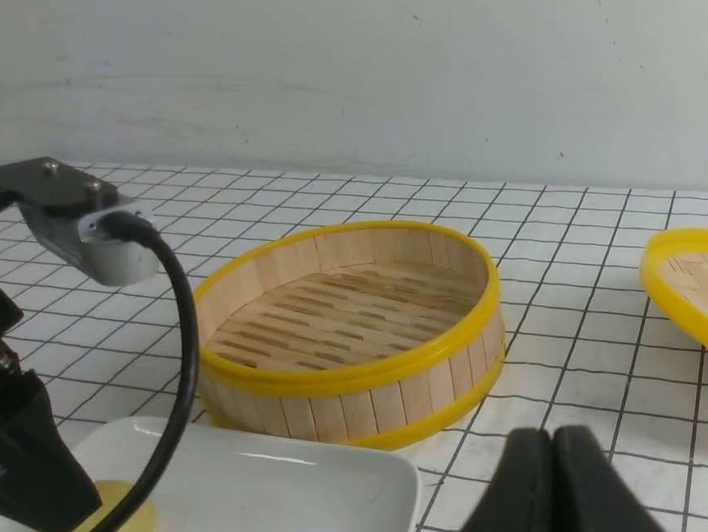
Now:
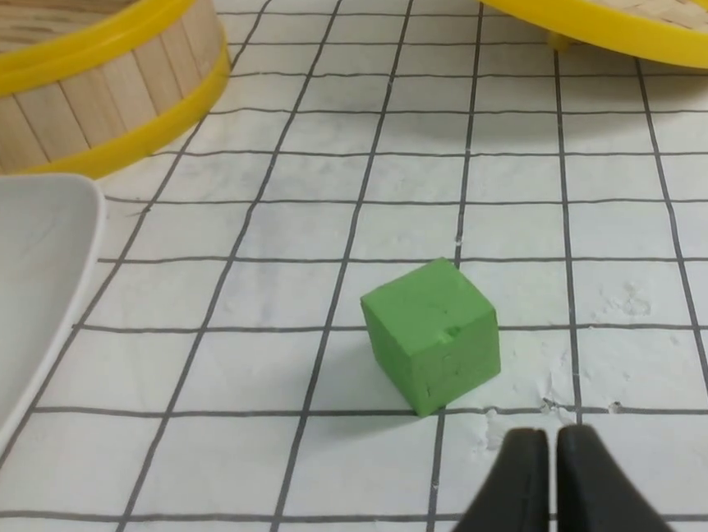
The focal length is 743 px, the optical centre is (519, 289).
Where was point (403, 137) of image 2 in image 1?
[637, 439]
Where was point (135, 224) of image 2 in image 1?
[432, 493]
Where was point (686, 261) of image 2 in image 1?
out of view
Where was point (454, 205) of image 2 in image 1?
[678, 515]
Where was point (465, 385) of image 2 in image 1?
out of view
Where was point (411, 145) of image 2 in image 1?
[643, 447]
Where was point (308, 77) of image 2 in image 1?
[563, 370]
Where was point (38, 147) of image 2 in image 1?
[374, 423]
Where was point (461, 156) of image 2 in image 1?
[685, 465]
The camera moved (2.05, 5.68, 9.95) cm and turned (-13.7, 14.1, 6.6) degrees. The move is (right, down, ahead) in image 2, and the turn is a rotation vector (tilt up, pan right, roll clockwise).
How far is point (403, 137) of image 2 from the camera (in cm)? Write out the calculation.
Same point in image 1: (637, 439)
Lens distortion: small
With the camera's turn undone = (637, 439) rotated by (13.7, -14.1, -6.6) degrees = (458, 255)
Parallax in y = 255 - 137 = 118 px
Pixels from centre = 255 - 289 = -34 px
Depth = (focal length * move down - pixels from centre * move ahead) / parallax = (743 * 5.68 - (-34) * 9.95) / 118 = (4220.24 - (-338.3)) / 118 = 4558.54 / 118 = 38.6 cm
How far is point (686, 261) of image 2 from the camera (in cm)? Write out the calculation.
Same point in image 1: out of view, so can't triangulate
Depth by eye ~ 31.8 cm
